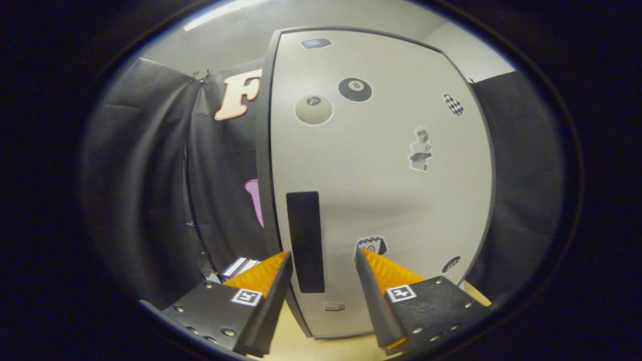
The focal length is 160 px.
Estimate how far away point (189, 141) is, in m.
0.513
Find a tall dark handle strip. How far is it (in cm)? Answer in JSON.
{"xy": [305, 241], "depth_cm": 15.7}
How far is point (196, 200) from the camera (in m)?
0.539
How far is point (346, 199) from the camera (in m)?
0.170
